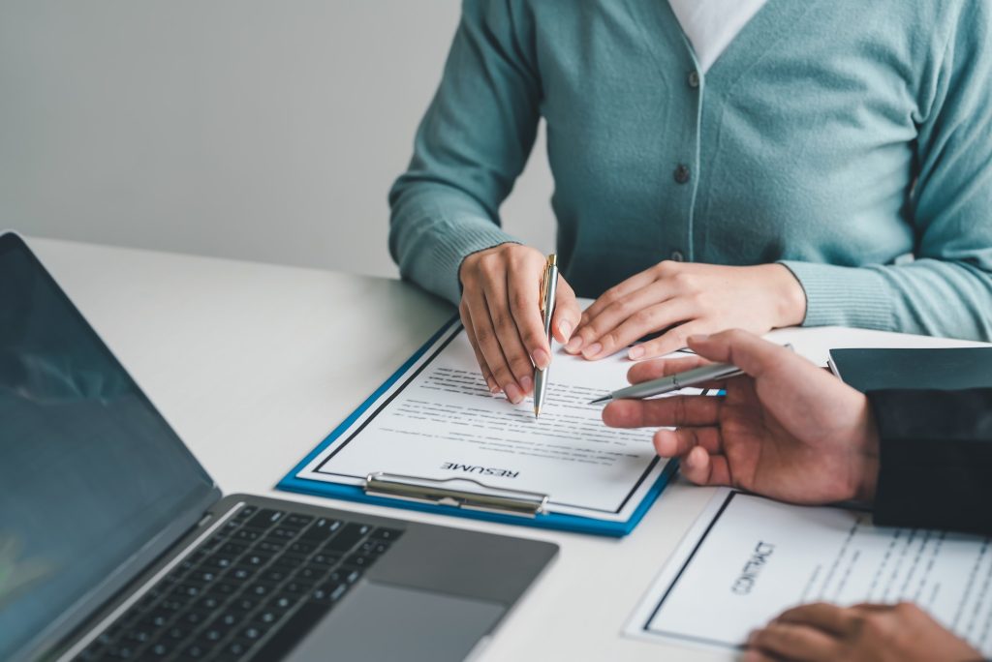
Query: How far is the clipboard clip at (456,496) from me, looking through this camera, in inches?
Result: 43.0 inches from the camera.
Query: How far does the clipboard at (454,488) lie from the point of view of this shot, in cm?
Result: Looks like 110.0 centimeters.
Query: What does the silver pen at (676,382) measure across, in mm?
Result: That'd be about 10 millimeters.
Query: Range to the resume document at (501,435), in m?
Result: Depth: 1.175 meters.
